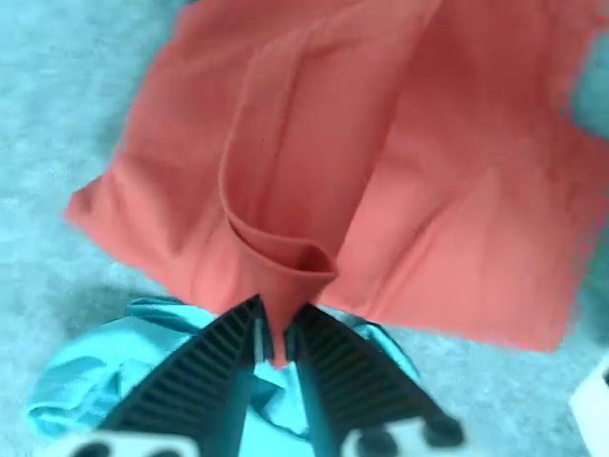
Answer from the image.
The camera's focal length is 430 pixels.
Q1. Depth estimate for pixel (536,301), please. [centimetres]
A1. 21.6

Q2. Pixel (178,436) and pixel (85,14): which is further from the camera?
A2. pixel (85,14)

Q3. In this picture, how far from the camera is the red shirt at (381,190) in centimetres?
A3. 19.5

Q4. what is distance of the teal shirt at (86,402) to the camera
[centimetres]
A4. 24.0

